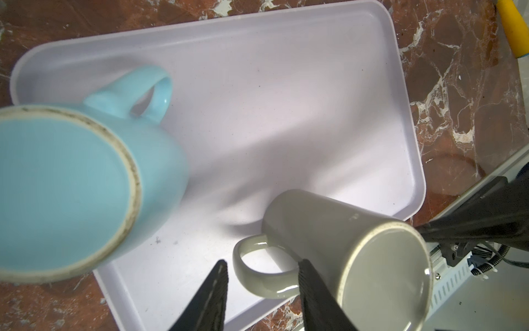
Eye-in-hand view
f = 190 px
Question: If the light blue mug rolls and bumps the handle, does the handle get pushed left or right as the camera sees it?
Answer: right

Question: The light blue mug would end up on which side, right or left, if the picture were turned through 180°?
Answer: right

Question: Towing the light blue mug and the handle away from the lens together, is the handle the trailing one?
Answer: no

